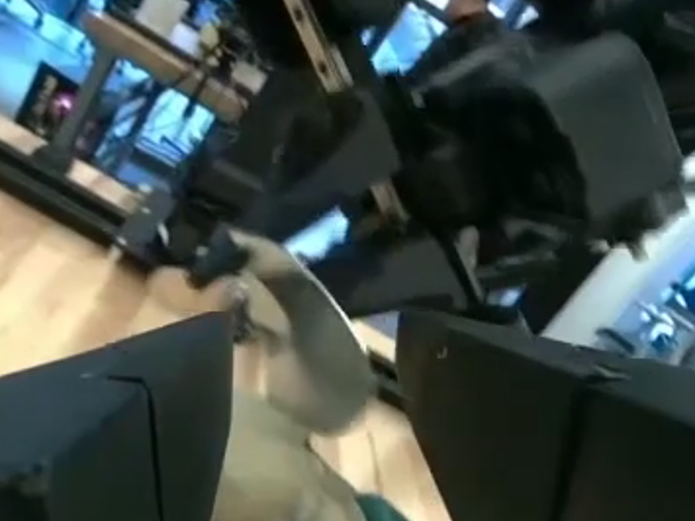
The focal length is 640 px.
The picture puts the spot at pixel (61, 165) at a depth of 70.7cm.
The depth offset of the spot at pixel (34, 16) relative to the spot at pixel (543, 433) is 356.9cm.
The spot at pixel (668, 343) lies at a distance from the spot at pixel (267, 42) of about 415.5cm.
